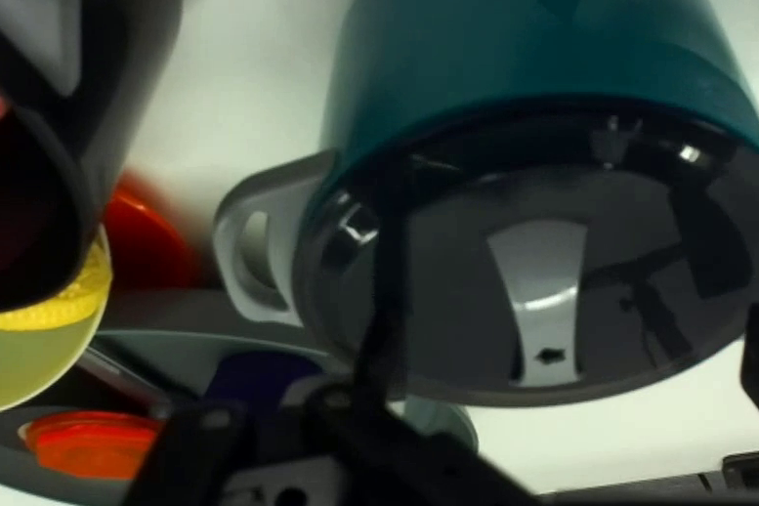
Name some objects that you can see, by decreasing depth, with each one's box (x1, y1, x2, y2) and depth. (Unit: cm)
1. red plastic object: [24, 411, 160, 480]; 32.2 cm
2. gray plastic handle utensil: [75, 337, 195, 419]; 29.9 cm
3. red plastic object: [104, 178, 198, 291]; 25.9 cm
4. gray plastic handle utensil: [212, 151, 336, 326]; 14.2 cm

